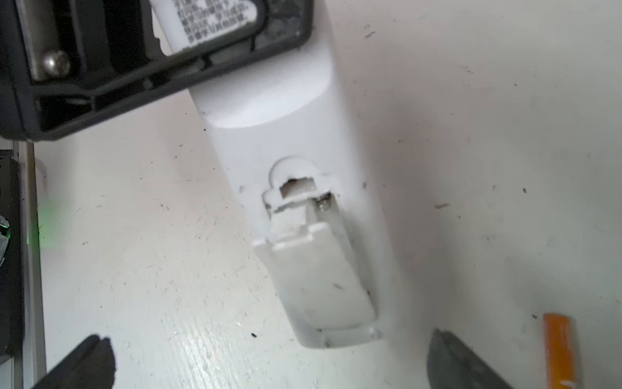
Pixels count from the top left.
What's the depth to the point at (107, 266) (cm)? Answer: Estimated at 26.6 cm.
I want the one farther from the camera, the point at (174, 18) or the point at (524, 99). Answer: The point at (524, 99), it's more distant.
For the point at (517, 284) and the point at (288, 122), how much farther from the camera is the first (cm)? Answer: The point at (517, 284) is farther by 10.3 cm.
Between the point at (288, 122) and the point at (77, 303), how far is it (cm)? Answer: Somewhere around 25.2 cm.
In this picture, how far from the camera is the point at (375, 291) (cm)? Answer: 13.4 cm, roughly.
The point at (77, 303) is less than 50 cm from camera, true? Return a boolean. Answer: True
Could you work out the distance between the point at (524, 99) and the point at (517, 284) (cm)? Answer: About 11.8 cm.
